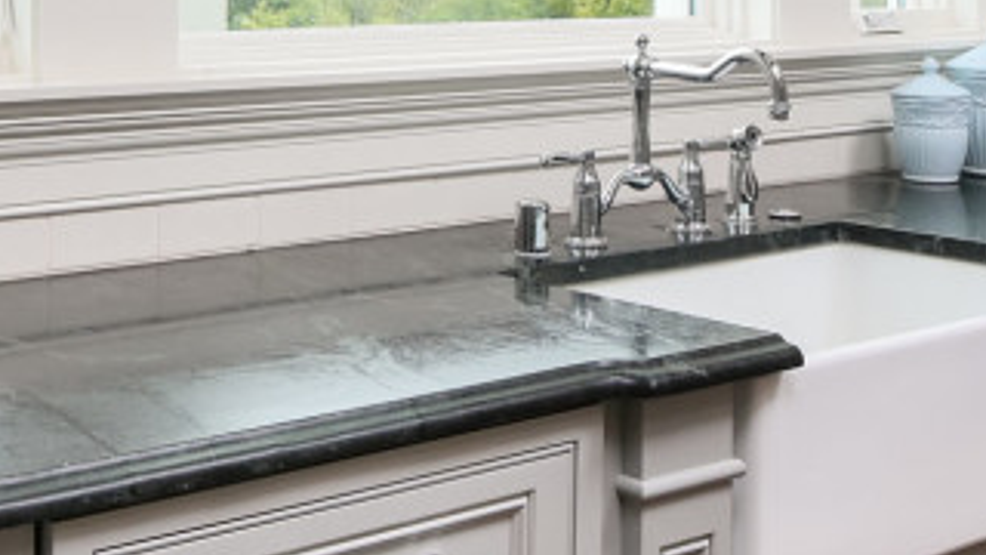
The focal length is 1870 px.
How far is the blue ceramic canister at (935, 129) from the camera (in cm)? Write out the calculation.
Opposite edges: (930, 58), (930, 185)
Physical span ≈ 21.3 cm
Span in the image = 185 - 58 = 127 px
Depth = focal length × physical span / span in the image = 1870 × 21.3 / 127 = 313.6 cm
